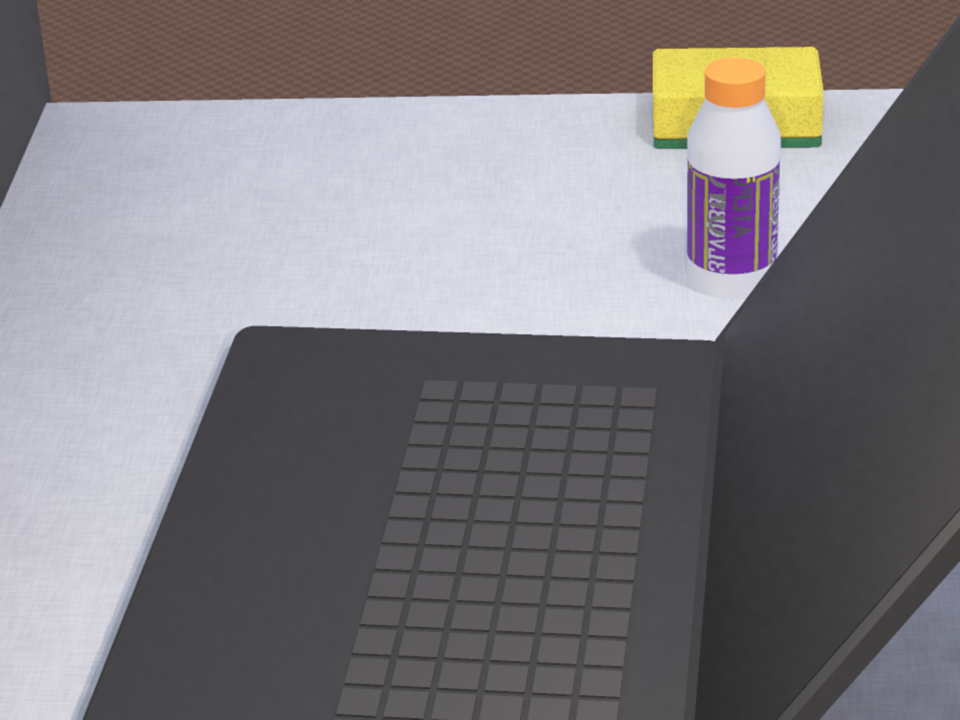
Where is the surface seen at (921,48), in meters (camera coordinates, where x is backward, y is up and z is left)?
(-3.610, 0.459, -0.651)

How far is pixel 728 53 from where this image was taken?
1415 millimetres

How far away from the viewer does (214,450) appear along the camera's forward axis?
113.2 centimetres

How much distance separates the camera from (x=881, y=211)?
105.0 cm

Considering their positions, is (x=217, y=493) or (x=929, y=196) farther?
(x=217, y=493)

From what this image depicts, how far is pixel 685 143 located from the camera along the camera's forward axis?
1.389 meters

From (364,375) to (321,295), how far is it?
102 millimetres

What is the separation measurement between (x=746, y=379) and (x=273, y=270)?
0.981 ft

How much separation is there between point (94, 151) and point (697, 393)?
1.446ft

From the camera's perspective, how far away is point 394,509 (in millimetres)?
1085

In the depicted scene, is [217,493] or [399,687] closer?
[399,687]

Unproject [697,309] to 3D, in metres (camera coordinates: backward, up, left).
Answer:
(-1.244, 0.026, -0.110)

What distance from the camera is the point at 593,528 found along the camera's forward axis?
1.069 metres

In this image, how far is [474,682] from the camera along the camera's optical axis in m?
0.983

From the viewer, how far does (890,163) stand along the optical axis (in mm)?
1073

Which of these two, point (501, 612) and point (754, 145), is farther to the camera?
point (754, 145)

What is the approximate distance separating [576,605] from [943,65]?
28.8 cm
